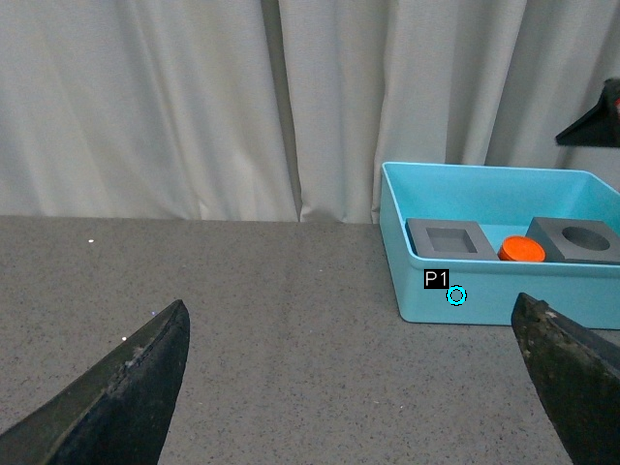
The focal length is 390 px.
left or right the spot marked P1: right
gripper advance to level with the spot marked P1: 10 inches
